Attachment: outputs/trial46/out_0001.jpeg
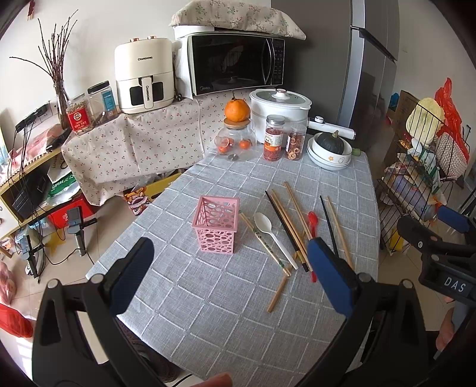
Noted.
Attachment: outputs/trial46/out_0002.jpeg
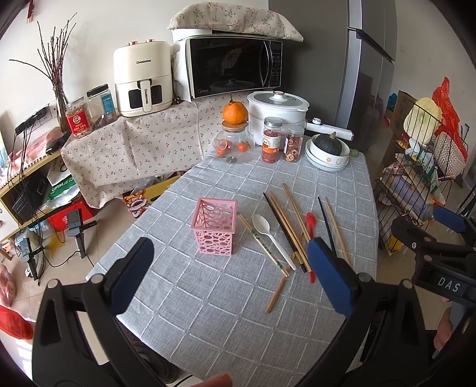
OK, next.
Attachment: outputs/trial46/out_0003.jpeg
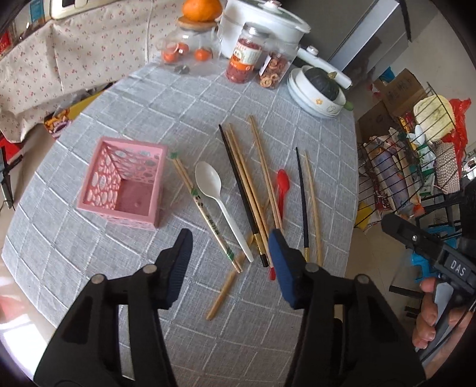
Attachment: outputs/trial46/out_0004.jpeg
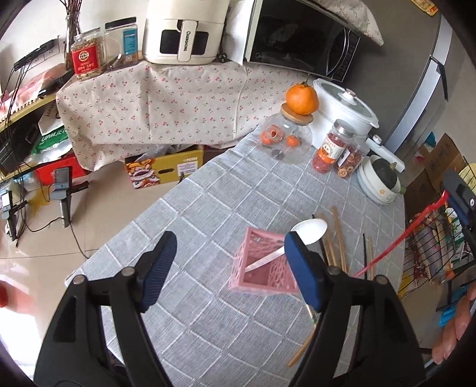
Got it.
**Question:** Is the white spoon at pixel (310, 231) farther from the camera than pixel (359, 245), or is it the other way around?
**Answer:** Pixel (359, 245).

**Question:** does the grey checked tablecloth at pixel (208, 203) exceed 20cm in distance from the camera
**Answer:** Yes.

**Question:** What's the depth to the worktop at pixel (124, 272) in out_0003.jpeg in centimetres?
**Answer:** ~19.5cm.

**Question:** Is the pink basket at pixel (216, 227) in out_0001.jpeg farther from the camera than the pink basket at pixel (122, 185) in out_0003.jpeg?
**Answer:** Yes.

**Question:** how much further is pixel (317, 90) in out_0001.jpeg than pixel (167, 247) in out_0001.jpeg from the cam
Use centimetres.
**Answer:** ~39.5cm.

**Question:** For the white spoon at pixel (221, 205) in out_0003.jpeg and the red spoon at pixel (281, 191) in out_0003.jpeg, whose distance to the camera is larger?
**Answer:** The red spoon.

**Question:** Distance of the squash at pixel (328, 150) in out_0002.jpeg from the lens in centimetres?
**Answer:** ~52.2cm.

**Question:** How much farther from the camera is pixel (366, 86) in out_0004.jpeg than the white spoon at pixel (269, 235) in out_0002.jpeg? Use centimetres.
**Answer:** 17.9cm.

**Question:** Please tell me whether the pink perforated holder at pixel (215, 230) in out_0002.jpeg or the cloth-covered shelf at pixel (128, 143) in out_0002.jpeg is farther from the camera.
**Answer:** The cloth-covered shelf.

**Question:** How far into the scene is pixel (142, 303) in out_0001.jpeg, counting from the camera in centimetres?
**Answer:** ~27.5cm.

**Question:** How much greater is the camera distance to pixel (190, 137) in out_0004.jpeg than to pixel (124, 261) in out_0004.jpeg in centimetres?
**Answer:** ~32.6cm.

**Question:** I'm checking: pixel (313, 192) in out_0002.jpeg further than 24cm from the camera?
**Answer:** Yes.

